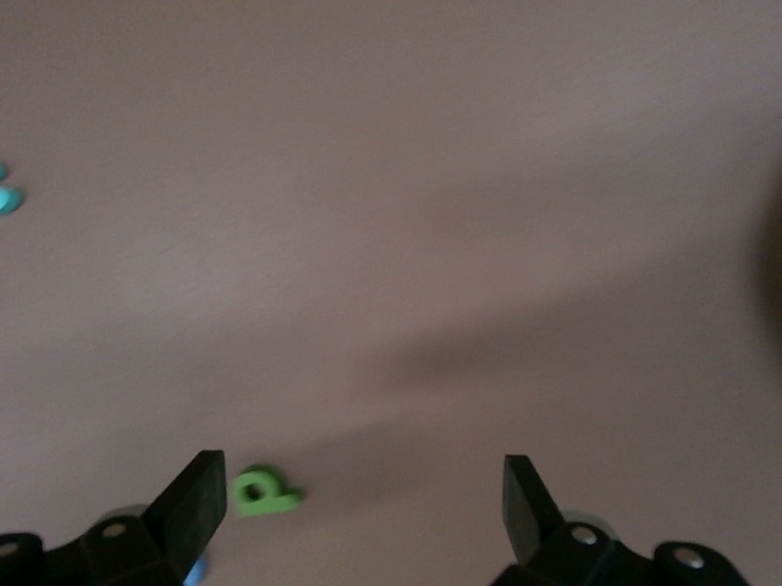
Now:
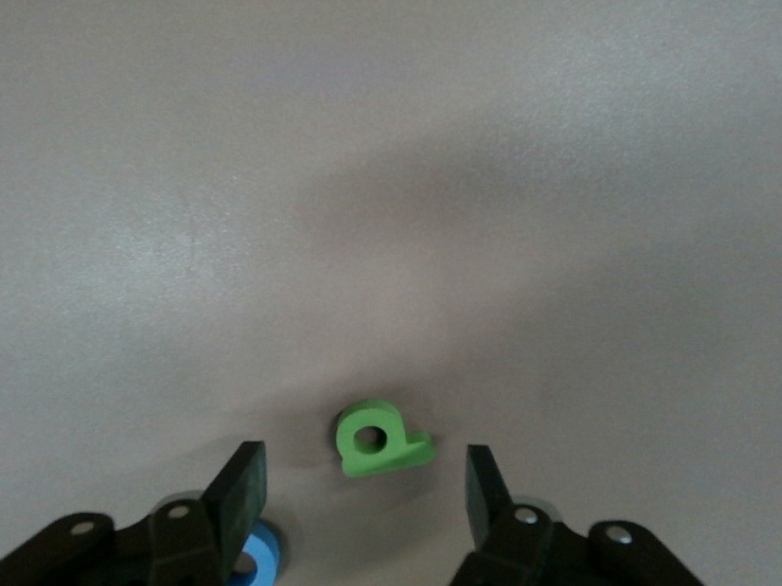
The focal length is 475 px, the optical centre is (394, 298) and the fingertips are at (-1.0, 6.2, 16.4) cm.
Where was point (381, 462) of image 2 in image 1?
[259, 508]
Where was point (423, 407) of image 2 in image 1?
[302, 469]
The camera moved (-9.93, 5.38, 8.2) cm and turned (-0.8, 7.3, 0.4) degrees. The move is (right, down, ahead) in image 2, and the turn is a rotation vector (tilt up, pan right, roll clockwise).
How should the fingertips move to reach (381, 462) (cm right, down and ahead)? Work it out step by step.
Same point in image 1: (259, 508)
Lens distortion: small
Without the rotation = (259, 508) rotated by (0.8, -7.3, -0.4) degrees = (193, 511)
Disparity in x = 193 - 381 = -188 px
Pixels from centre = 193 - 394 = -201 px
Depth = (focal length * move right - pixels from centre * move ahead) / disparity = (475 * (-9.93) - (-201) * 8.2) / (-188) = (-4716.75 - (-1648.2)) / (-188) = -3068.55 / (-188) = 16.3 cm
Right of the camera = (x - centre x) * depth / focal length = (381 - 394) * 16.3 / 475 = -0.4 cm
Down from the camera = (y - centre y) * depth / focal length = (462 - 298) * 16.3 / 475 = 5.6 cm
Offset = (right, down, depth) - fingertips = (-0.4, 5.6, 16.3) - (-1.0, 6.2, 16.4) = (0.6, -0.6, -0.1) cm
Would closing now pinch that exact spot? yes
